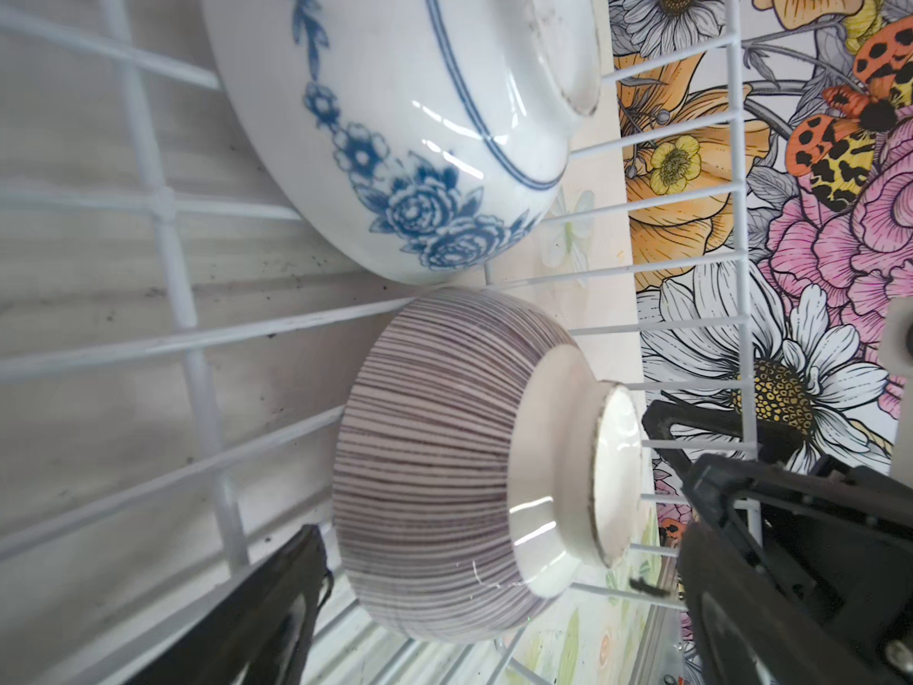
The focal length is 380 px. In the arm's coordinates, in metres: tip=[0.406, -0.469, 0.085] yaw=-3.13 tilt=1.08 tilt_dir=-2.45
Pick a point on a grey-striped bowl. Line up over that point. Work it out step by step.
Grey-striped bowl: at (444, 468)
Spot straight below the gripper: (501, 552)
Error right in the picture ≈ -0.010 m
Error up in the picture ≈ 0.019 m
Picture right, in the arm's axes = (cos(yaw), sin(yaw)) = (cos(-3.13), sin(-3.13)) = (-1.000, -0.012)
Picture up, in the arm's axes = (-sin(yaw), cos(yaw)) = (0.012, -1.000)
Move = error right × picture right + error up × picture up = -0.010 × (-1.000, -0.012) + 0.019 × (0.012, -1.000) = (0.010, -0.019) m
Target = tip + move = (0.406, -0.469) + (0.010, -0.019) = (0.416, -0.488) m
Distance to move = √(0.010² + (-0.019)²) = 0.021 m
Lined up to begin with (within 0.02 m)? 0.021 ≥ 0.02, so no
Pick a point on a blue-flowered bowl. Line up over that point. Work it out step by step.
Blue-flowered bowl: at (421, 130)
Spot straight below the gripper: (501, 552)
Error right in the picture ≈ -0.029 m
Error up in the picture ≈ 0.088 m
Picture right, in the arm's axes = (cos(yaw), sin(yaw)) = (cos(-3.13), sin(-3.13)) = (-1.000, -0.012)
Picture up, in the arm's axes = (-sin(yaw), cos(yaw)) = (0.012, -1.000)
Move = error right × picture right + error up × picture up = -0.029 × (-1.000, -0.012) + 0.088 × (0.012, -1.000) = (0.030, -0.088) m
Target = tip + move = (0.406, -0.469) + (0.030, -0.088) = (0.436, -0.557) m
Distance to move = √(0.030² + (-0.088)²) = 0.093 m
Lined up to begin with (within 0.02 m)? 0.093 ≥ 0.02, so no
